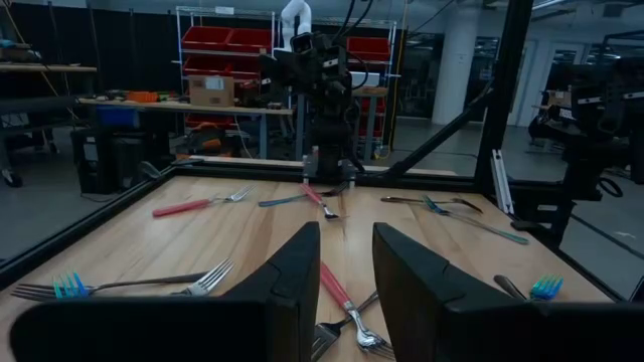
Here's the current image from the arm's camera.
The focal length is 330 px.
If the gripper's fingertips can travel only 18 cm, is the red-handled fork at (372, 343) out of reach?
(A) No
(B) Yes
(B) Yes
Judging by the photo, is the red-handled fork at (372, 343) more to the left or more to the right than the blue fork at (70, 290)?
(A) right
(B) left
(A) right
